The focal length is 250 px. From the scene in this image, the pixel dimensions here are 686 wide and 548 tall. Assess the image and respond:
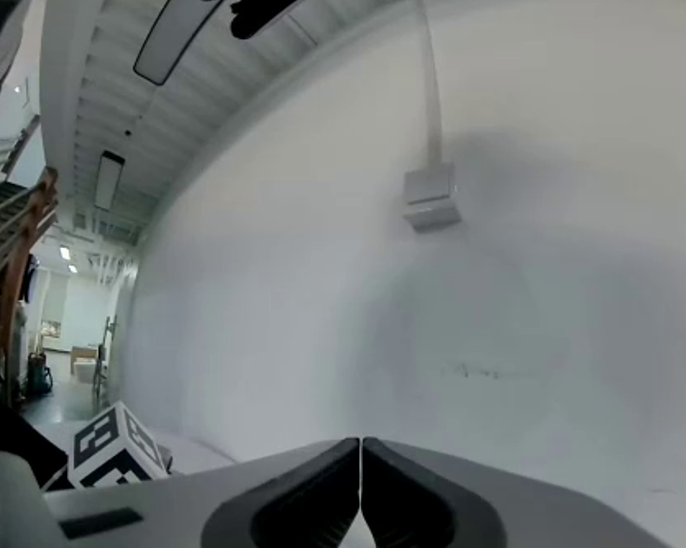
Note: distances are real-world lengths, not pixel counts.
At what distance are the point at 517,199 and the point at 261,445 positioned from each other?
70.0cm

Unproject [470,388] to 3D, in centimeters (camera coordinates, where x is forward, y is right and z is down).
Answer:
(28.1, 16.9, 14.7)

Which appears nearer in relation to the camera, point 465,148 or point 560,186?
point 560,186

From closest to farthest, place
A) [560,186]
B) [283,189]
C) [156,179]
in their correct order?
[560,186]
[283,189]
[156,179]

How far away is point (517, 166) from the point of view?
13.16 inches

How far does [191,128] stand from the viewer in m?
1.79

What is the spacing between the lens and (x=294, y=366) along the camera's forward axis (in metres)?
0.49

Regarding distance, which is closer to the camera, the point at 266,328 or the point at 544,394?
the point at 544,394

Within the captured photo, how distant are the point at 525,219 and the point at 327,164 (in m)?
0.48

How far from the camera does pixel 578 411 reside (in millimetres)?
190

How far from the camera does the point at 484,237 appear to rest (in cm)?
33.6

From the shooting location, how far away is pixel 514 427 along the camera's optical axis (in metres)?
0.23

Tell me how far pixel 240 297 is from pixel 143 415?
134.5cm

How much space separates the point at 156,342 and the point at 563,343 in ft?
5.43

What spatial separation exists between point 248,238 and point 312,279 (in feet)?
1.16

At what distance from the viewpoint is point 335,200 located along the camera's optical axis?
0.56 meters

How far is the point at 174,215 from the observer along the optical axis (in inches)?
65.53

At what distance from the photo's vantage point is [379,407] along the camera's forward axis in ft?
1.14

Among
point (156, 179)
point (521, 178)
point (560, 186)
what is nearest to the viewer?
point (560, 186)

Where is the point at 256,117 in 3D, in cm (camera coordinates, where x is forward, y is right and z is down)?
(116.5, -43.1, -79.1)

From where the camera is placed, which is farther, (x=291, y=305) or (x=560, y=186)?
(x=291, y=305)

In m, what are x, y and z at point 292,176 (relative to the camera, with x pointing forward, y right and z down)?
(0.714, -0.144, -0.283)

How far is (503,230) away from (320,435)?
46.1cm
